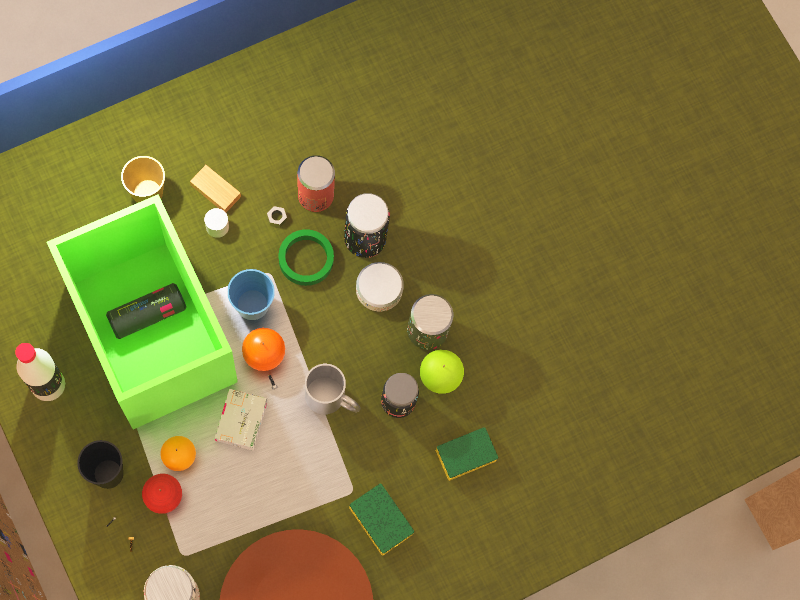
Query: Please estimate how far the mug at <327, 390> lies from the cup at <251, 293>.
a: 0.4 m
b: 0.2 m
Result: b
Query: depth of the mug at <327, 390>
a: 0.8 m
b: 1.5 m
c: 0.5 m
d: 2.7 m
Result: d
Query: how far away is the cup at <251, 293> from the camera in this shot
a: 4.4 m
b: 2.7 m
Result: b
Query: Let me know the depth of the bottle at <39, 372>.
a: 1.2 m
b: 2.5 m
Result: b
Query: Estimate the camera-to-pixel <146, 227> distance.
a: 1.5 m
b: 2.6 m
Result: b
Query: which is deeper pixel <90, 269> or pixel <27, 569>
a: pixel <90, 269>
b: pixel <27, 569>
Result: b
